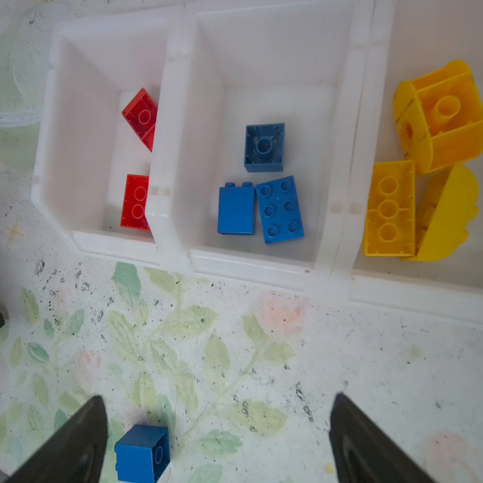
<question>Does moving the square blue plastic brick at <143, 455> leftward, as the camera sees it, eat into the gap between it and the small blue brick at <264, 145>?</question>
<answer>no</answer>
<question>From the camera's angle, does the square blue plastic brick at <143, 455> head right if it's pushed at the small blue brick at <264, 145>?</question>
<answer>yes</answer>
